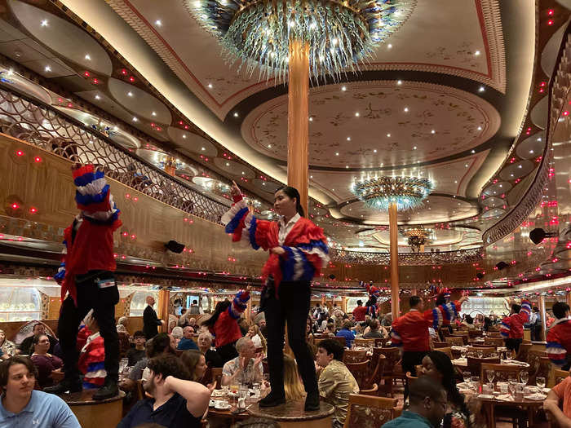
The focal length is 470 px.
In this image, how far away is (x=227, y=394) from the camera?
4680 mm

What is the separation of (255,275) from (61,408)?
14212mm

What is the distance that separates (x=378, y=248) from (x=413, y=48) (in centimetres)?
2729

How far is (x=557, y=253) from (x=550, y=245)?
547 mm

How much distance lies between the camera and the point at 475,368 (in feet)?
22.9

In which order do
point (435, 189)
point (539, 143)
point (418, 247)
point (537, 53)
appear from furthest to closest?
point (418, 247)
point (435, 189)
point (539, 143)
point (537, 53)

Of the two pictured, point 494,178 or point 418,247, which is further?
point 418,247

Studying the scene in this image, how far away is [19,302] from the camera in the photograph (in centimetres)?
1255

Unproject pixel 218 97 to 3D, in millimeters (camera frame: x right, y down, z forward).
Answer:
(-1455, -2523, 10211)

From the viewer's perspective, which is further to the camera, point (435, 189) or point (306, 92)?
point (435, 189)

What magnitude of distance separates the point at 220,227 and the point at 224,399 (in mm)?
10402

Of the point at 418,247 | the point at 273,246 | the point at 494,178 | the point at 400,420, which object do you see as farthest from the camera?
the point at 418,247

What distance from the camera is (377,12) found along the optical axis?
656 centimetres

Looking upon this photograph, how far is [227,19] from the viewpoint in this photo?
6652mm

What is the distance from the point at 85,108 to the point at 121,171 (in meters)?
1.76

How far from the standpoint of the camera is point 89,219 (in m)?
3.52

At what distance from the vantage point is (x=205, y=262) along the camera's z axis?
13.7m

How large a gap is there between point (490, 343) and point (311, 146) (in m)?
6.72

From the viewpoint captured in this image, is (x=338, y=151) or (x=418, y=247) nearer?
(x=338, y=151)

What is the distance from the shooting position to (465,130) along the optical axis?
11938 millimetres

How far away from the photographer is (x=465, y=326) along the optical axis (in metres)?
19.7

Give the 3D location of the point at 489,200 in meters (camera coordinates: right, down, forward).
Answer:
(8.03, -0.55, 18.62)

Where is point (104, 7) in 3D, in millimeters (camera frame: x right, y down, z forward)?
(-2985, -3394, 7766)
